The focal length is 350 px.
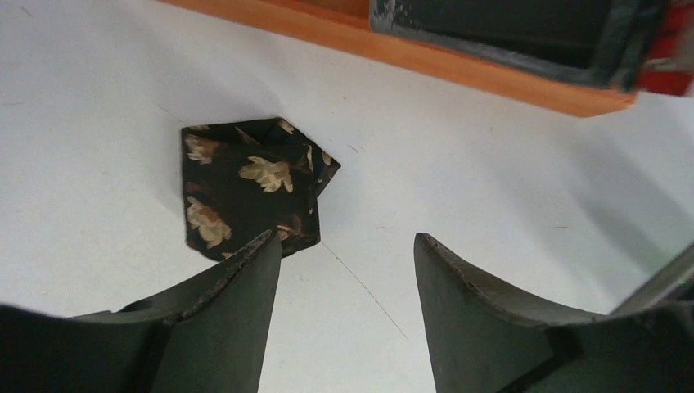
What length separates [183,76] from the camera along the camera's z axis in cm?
25.7

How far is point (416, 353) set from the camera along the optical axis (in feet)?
0.904

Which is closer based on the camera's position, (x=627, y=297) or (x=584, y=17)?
(x=584, y=17)

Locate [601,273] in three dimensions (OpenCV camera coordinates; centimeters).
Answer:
(19.8, 5.9, 27.4)

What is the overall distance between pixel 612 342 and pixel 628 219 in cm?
29.5

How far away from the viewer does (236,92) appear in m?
0.259

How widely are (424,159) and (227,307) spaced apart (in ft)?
0.675

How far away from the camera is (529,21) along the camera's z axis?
0.085 metres

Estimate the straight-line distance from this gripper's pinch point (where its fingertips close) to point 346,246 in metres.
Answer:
0.121

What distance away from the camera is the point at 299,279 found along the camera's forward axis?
0.885ft

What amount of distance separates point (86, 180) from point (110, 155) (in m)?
0.026

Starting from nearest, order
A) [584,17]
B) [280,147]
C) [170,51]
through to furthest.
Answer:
1. [584,17]
2. [280,147]
3. [170,51]

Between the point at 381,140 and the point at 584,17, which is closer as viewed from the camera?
the point at 584,17

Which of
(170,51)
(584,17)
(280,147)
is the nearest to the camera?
(584,17)

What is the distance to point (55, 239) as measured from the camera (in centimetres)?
26.4

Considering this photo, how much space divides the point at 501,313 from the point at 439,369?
5.2cm

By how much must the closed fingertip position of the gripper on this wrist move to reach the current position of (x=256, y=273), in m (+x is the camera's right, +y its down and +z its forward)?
(-0.027, 0.007, -0.037)

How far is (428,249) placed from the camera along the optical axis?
0.399ft

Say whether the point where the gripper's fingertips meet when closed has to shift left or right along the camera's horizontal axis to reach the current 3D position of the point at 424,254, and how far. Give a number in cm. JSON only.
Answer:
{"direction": "right", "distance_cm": 3.0}

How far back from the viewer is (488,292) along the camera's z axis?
82 mm

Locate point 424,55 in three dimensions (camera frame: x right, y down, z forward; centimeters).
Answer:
(4.8, -9.1, 22.4)

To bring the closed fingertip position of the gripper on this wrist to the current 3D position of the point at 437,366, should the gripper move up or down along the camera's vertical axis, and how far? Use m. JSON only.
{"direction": "down", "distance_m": 0.036}

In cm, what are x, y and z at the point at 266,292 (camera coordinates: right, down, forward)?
(-3.0, 3.4, 12.5)

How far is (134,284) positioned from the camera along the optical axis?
267mm

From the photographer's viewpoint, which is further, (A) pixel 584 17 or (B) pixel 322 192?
(B) pixel 322 192

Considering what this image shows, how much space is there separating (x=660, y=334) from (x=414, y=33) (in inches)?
3.74

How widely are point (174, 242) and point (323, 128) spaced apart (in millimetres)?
142
